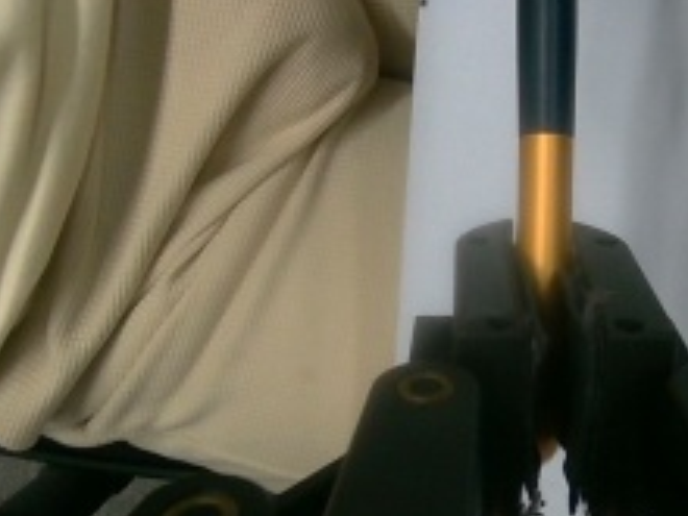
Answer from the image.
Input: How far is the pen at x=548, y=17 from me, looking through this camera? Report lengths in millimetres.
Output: The camera is 84 mm from the pen at x=548, y=17.
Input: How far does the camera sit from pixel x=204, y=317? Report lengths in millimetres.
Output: Depth: 281 mm.
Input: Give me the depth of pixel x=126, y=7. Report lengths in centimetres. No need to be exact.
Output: Somewhere near 26 cm.
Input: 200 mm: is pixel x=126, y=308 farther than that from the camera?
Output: Yes
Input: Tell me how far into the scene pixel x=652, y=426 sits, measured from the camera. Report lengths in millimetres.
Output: It's about 73 mm away.
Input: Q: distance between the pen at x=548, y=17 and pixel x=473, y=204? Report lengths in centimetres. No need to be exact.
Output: About 12 cm.
